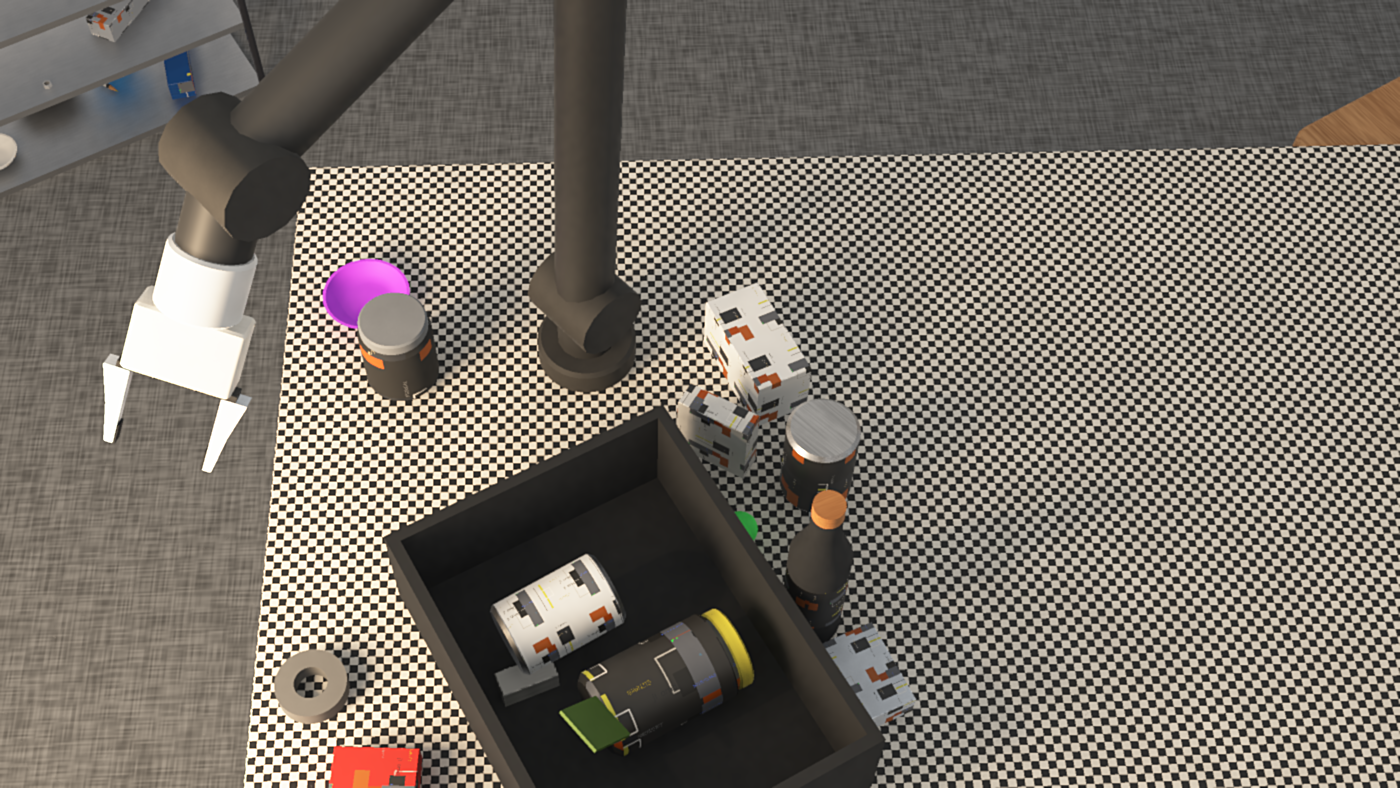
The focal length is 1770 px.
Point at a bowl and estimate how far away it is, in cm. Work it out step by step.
Pixel: (360, 288)
Endpoints: (327, 312), (395, 267)
Size in pixels = sqrt((395 - 327)**2 + (312 - 267)**2) = 82 px
Real size ~ 9.0 cm
Distance = focal length * real size / size in pixels = 1770 * 9.0 / 82 = 194.3 cm
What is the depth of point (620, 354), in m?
1.872
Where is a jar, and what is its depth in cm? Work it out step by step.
Pixel: (670, 678)
Endpoints: (609, 710), (741, 640)
Size in pixels = sqrt((741 - 609)**2 + (710 - 640)**2) = 149 px
Real size ~ 14.0 cm
Distance = focal length * real size / size in pixels = 1770 * 14.0 / 149 = 166.3 cm
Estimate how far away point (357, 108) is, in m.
3.199
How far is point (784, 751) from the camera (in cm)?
167.2
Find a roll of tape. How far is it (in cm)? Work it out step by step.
Pixel: (307, 668)
Endpoints: (276, 698), (346, 675)
Size in pixels = sqrt((346 - 276)**2 + (698 - 675)**2) = 74 px
Real size ~ 6.8 cm
Distance = focal length * real size / size in pixels = 1770 * 6.8 / 74 = 162.6 cm
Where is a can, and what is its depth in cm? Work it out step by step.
Pixel: (818, 451)
Endpoints: (783, 450), (855, 460)
Size in pixels = sqrt((855 - 783)**2 + (460 - 450)**2) = 73 px
Real size ~ 7.0 cm
Distance = focal length * real size / size in pixels = 1770 * 7.0 / 73 = 169.7 cm
